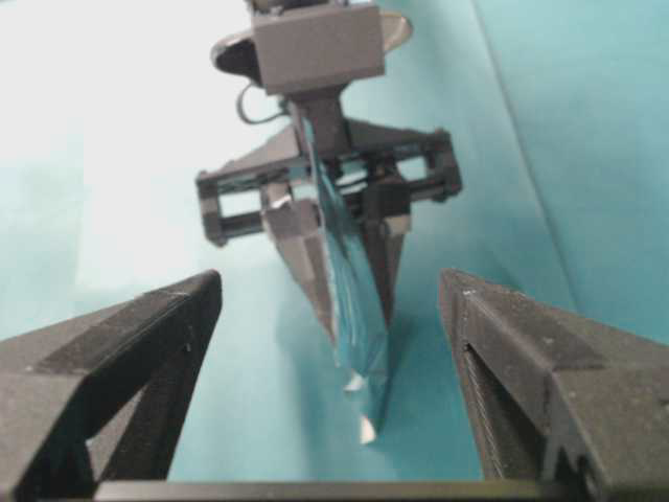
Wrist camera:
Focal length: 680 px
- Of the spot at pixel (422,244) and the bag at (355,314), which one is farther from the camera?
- The spot at pixel (422,244).
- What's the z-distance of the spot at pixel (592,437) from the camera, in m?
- 0.077 metres.
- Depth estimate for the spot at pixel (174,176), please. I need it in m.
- 0.514 metres.
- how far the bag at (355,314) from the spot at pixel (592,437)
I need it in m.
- 0.233 metres.
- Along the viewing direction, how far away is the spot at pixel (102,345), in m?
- 0.103 metres.
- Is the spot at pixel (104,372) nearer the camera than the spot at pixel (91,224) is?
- Yes.
